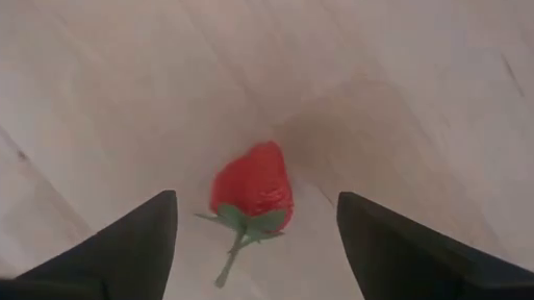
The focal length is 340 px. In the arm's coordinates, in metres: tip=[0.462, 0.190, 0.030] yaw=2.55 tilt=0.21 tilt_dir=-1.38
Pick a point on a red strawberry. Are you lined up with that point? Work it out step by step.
Red strawberry: at (253, 190)
Where the gripper would land: (266, 204)
Gap right in the picture ~ -0.005 m
Gap up in the picture ~ 0.004 m
Picture right, in the arm's axes = (cos(yaw), sin(yaw)) = (cos(2.55), sin(2.55)) = (-0.830, 0.558)
Picture up, in the arm's axes = (-sin(yaw), cos(yaw)) = (-0.558, -0.830)
Move = gap right * picture right + gap up * picture up = -0.005 * (-0.830, 0.558) + 0.004 * (-0.558, -0.830) = (0.002, -0.006) m
Goal = tip + move = (0.462, 0.190) + (0.002, -0.006) = (0.464, 0.184) m
Distance to move = sqrt(0.002**2 + (-0.006)**2) = 0.006 m
Lined up (within 0.02 m)? 0.006 < 0.02, so yes
